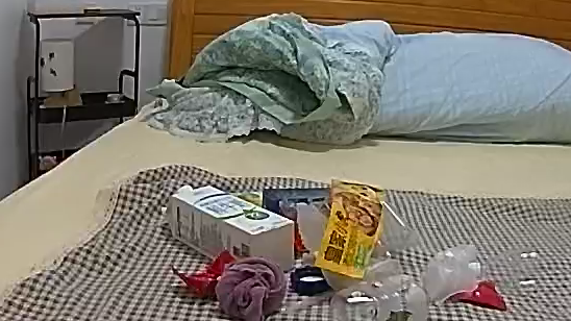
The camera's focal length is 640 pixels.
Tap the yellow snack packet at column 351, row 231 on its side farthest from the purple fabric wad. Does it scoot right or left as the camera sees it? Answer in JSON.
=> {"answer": "left"}
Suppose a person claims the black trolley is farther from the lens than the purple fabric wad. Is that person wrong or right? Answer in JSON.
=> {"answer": "right"}
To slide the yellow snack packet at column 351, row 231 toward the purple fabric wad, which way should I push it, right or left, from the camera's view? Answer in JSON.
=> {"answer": "left"}
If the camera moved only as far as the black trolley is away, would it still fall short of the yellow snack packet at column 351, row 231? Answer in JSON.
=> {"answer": "no"}
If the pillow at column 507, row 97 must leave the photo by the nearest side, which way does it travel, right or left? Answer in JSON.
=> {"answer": "right"}
